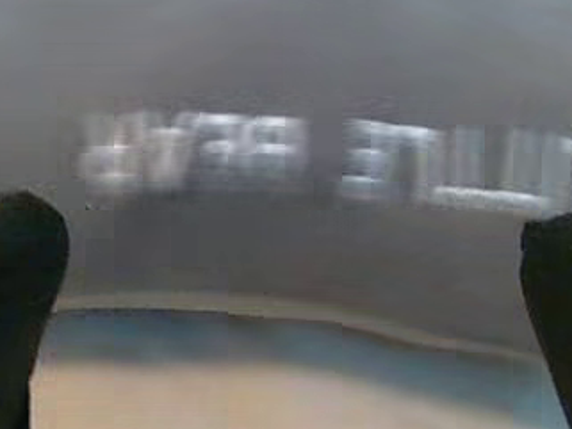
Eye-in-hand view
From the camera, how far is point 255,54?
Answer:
roughly 207 millimeters
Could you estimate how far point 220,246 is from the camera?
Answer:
roughly 207 millimeters
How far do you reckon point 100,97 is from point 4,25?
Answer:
roughly 41 millimeters
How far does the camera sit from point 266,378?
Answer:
roughly 274 millimeters
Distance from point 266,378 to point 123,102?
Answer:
roughly 122 millimeters
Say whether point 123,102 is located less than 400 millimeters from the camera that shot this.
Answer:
yes
